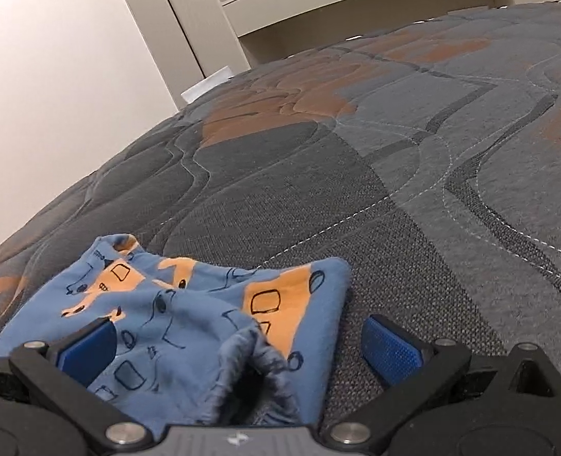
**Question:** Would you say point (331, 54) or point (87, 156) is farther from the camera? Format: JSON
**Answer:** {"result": "point (87, 156)"}

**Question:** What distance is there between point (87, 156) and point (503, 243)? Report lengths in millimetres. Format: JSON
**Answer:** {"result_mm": 1831}

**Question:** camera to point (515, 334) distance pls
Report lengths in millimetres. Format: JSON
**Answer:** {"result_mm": 125}

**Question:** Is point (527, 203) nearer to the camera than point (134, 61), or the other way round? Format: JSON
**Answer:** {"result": "point (527, 203)"}

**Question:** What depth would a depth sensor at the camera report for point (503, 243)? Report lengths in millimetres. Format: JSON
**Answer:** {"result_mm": 176}

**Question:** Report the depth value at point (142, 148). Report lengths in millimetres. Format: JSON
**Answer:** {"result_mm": 780}

